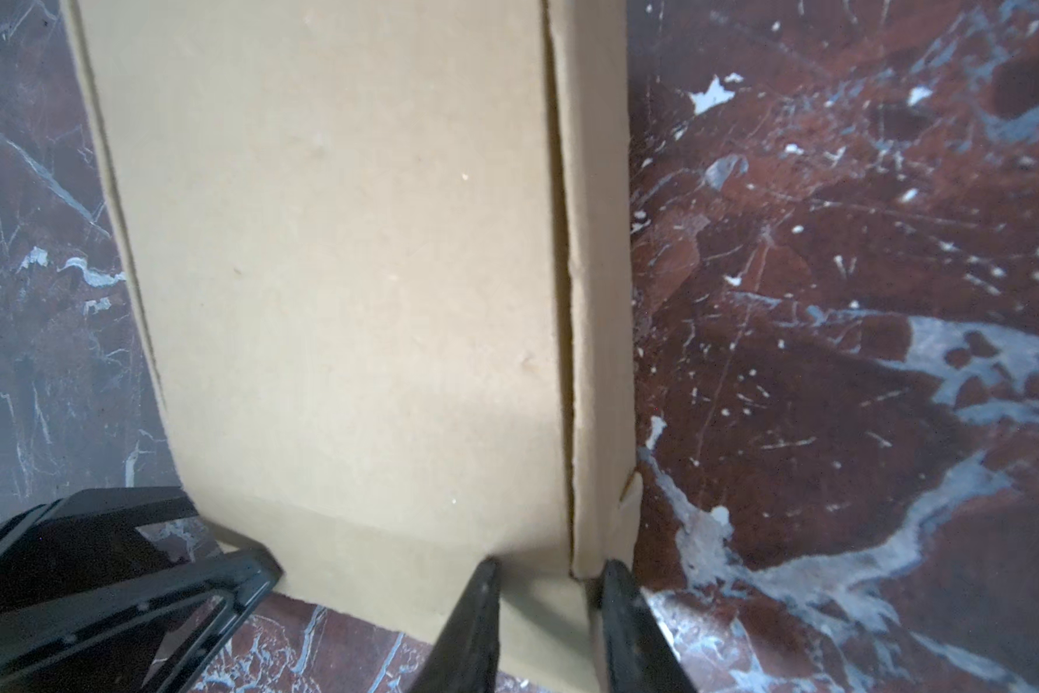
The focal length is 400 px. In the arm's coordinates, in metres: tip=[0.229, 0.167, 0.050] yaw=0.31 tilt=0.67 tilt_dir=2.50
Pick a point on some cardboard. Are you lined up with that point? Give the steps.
Cardboard: pixel (363, 166)
Where the gripper would land if lowered vertically: (540, 579)
Error right in the picture ≈ -0.025 m
Error up in the picture ≈ 0.086 m
Picture right, in the arm's axes = (cos(yaw), sin(yaw)) = (cos(0.31), sin(0.31)) = (0.952, 0.305)
Picture up, in the arm's axes = (-sin(yaw), cos(yaw)) = (-0.305, 0.952)
Move = error right · picture right + error up · picture up = -0.025 · (0.952, 0.305) + 0.086 · (-0.305, 0.952) = (-0.050, 0.074) m
New position = tip + move = (0.229, 0.167) + (-0.050, 0.074) = (0.179, 0.241) m
Distance to move = √((-0.050)² + 0.074²) = 0.089 m
Lined up (within 0.02 m)? 0.089 ≥ 0.02, so no
